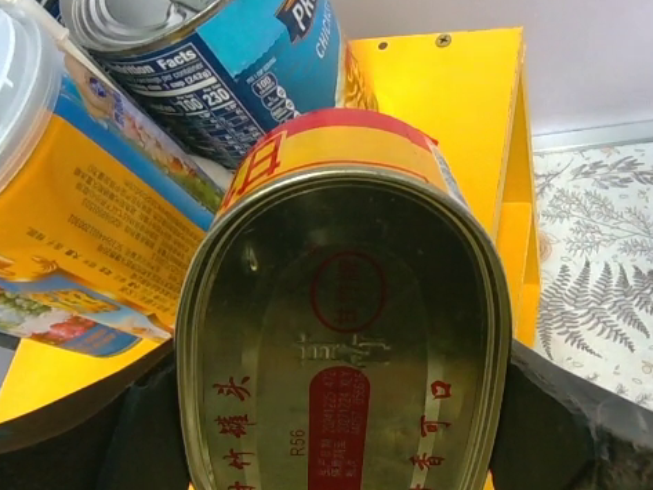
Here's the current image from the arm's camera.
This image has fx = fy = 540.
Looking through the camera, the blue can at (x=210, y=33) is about 171mm away.
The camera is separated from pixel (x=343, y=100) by 227mm.
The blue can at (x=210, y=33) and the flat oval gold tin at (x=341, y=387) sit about 119mm from each other.
